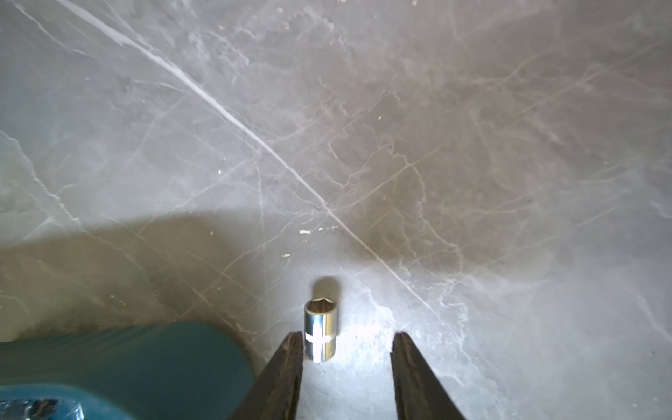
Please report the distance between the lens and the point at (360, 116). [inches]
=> 5.0
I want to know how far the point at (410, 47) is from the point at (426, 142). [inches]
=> 1.8
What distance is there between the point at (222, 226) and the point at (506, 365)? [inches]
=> 7.0
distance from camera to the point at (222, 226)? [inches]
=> 5.6
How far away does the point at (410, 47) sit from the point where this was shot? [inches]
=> 4.7
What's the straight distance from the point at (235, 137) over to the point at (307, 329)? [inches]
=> 4.4
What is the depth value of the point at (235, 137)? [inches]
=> 5.4
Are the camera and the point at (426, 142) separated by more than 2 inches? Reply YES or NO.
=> YES
